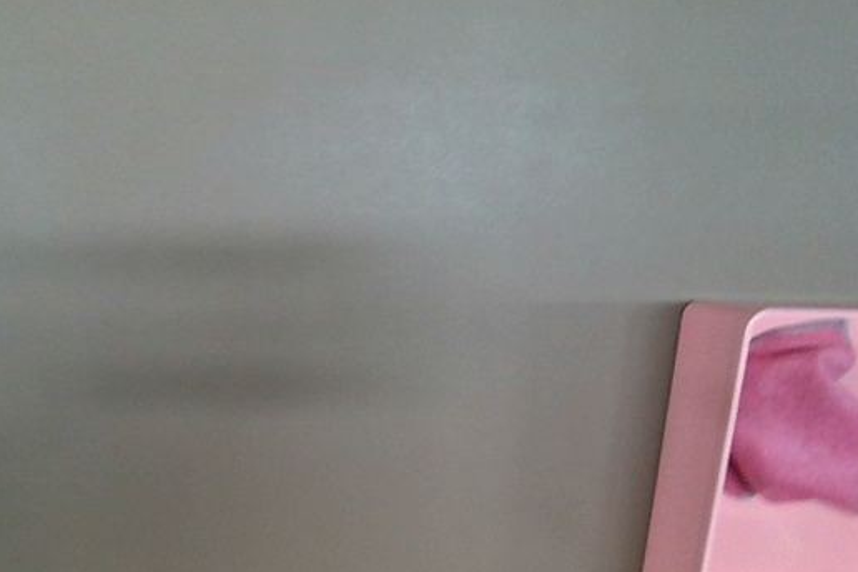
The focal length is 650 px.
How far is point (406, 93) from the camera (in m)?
0.48
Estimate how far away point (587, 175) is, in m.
0.50
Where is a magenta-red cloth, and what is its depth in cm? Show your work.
Pixel: (802, 431)
Endpoints: (797, 500), (822, 323)
Size in pixels = sqrt((822 - 797)**2 + (500 - 323)**2) = 179 px
Real size ~ 14.3 cm
Distance from the camera = focal length * real size / size in pixels = 650 * 14.3 / 179 = 51.9 cm
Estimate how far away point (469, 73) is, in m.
0.48
